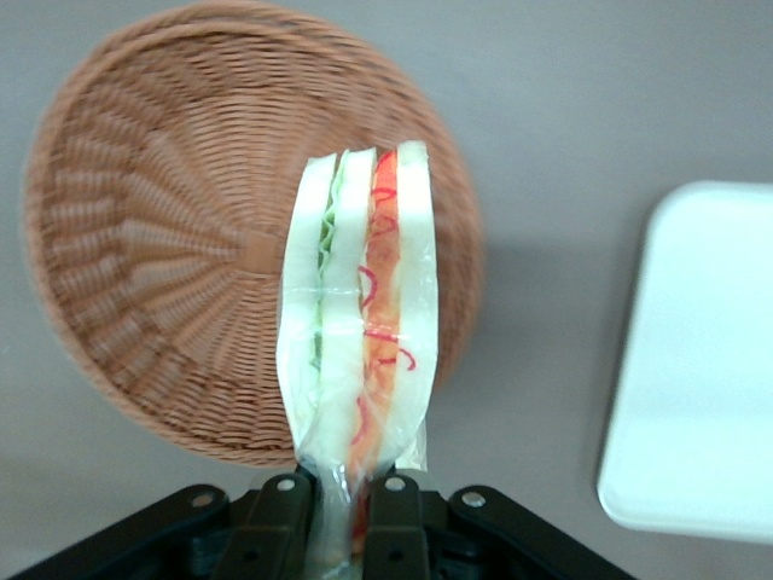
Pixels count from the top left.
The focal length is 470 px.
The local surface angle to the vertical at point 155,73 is 28°.
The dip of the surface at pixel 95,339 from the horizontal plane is 58°.
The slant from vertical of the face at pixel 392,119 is 29°.
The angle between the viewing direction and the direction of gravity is 15°.
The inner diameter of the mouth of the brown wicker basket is 269 millimeters.
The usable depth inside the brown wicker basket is 47 millimeters.
